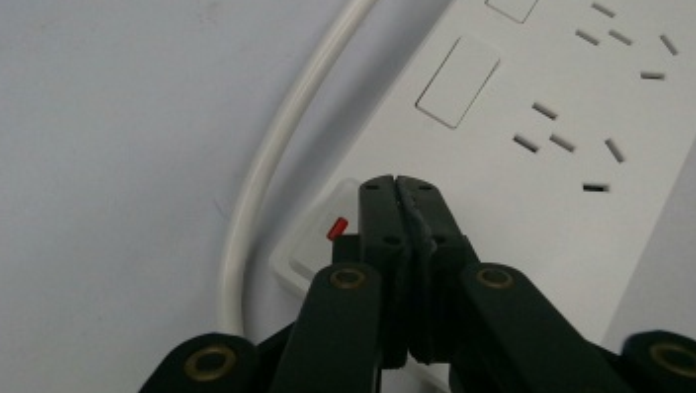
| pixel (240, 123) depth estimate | 15.1cm |
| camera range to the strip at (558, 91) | 12.7cm |
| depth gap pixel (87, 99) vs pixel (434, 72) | 2.4cm |
